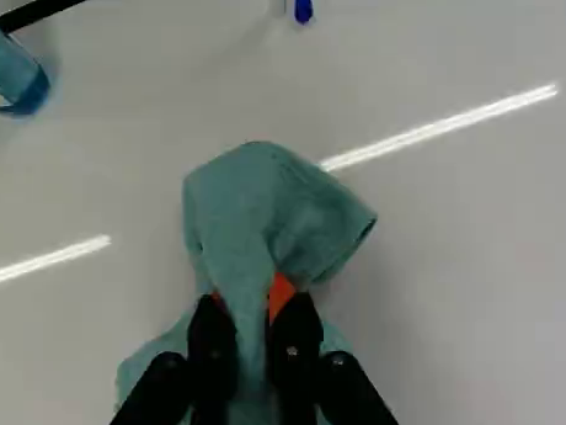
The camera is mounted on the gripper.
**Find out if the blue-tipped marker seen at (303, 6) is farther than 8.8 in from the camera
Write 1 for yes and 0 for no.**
1

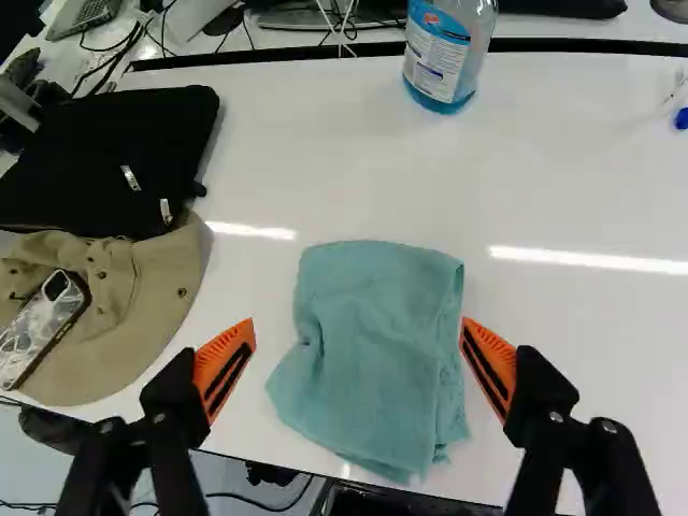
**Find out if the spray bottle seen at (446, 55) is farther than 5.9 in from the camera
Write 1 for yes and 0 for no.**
1

